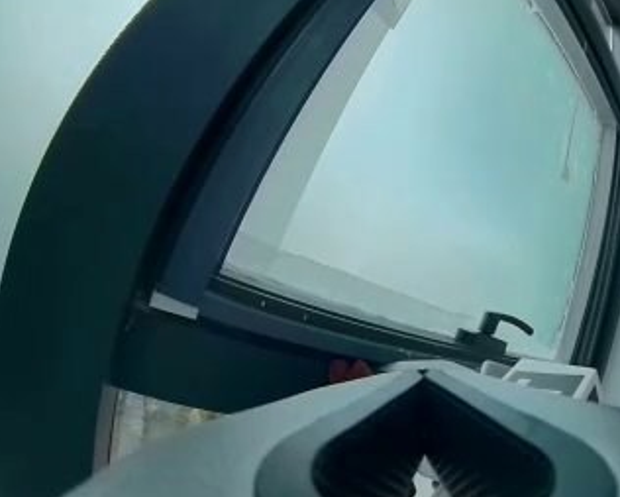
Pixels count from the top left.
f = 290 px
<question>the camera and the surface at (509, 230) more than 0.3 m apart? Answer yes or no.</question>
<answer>yes</answer>
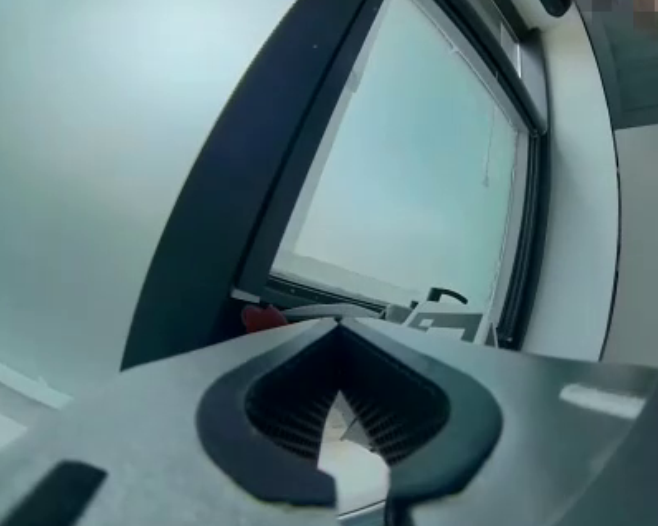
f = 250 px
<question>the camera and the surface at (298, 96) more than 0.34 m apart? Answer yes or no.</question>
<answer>no</answer>
